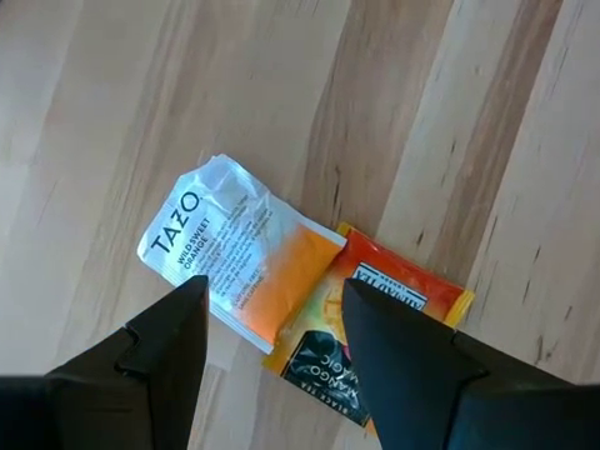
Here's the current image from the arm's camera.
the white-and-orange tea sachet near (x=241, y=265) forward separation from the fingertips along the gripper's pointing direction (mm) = 71
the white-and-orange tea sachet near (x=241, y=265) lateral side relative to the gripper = left
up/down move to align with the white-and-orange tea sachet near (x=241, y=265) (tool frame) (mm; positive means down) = 24
